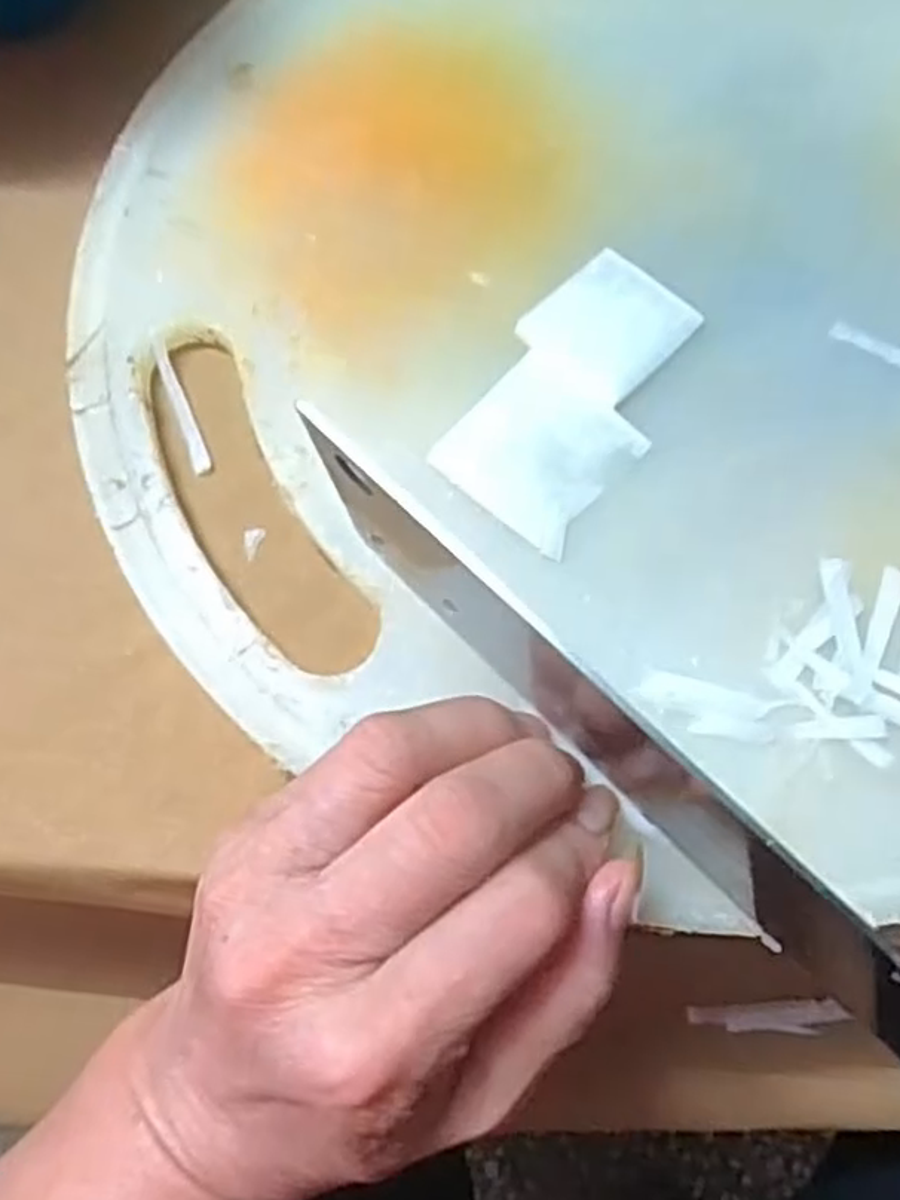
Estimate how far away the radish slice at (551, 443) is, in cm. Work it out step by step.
Endpoints: (477, 402), (598, 498)
Actual span ~ 4.1 cm
Apparent span = sqrt((598 - 477)**2 + (498 - 402)**2) = 154 px
Focal length ~ 950 px
Distance from the camera = focal length * actual span / apparent span = 950 * 4.1 / 154 = 25.3 cm
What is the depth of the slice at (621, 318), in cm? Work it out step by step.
Endpoints: (573, 378), (665, 286)
Actual span ~ 3.6 cm
Apparent span = sqrt((665 - 573)**2 + (378 - 286)**2) = 130 px
Distance from the camera = focal length * actual span / apparent span = 950 * 3.6 / 130 = 26.3 cm
